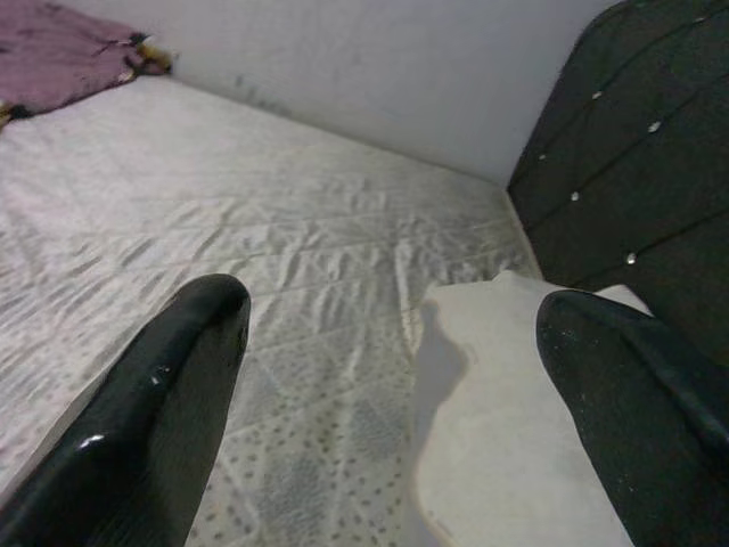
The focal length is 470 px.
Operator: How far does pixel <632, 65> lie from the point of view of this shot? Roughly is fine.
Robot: around 0.86 m
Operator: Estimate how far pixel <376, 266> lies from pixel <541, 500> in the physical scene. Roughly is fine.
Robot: around 0.52 m
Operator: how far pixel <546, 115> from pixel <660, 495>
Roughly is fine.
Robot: around 1.28 m
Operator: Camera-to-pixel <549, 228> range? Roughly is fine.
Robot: around 1.00 m
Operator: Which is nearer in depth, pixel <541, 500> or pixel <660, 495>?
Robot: pixel <660, 495>
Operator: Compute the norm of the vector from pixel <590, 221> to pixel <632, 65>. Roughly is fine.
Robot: around 0.31 m
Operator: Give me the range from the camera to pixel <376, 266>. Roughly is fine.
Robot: around 0.83 m
